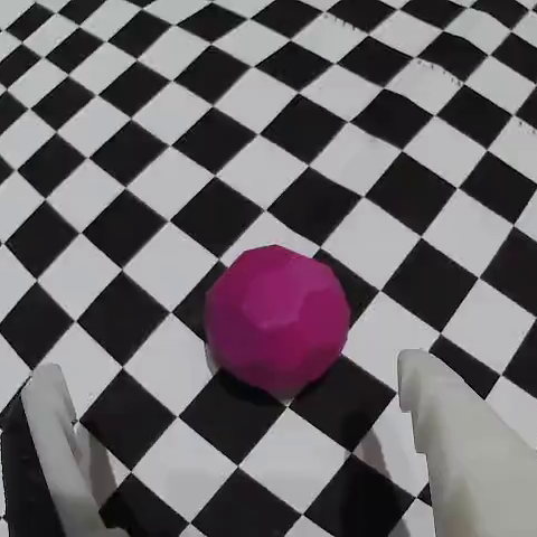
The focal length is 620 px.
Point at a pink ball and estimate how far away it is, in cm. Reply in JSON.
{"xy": [276, 312], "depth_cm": 12.9}
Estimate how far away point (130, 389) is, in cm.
15.0
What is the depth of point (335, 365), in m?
0.157
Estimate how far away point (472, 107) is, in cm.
19.5
